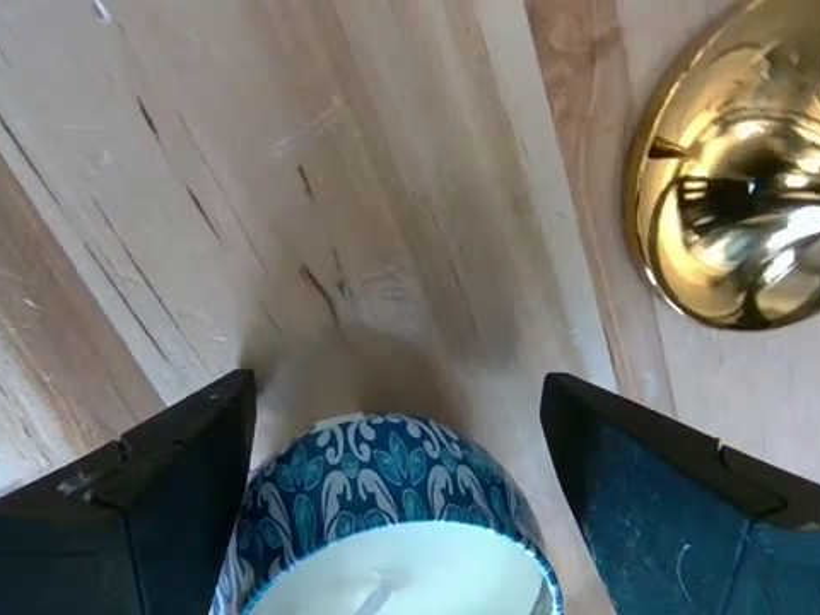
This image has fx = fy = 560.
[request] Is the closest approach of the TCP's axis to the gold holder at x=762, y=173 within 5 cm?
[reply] no
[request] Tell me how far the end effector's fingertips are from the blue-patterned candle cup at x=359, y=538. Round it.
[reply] roughly 0.03 m
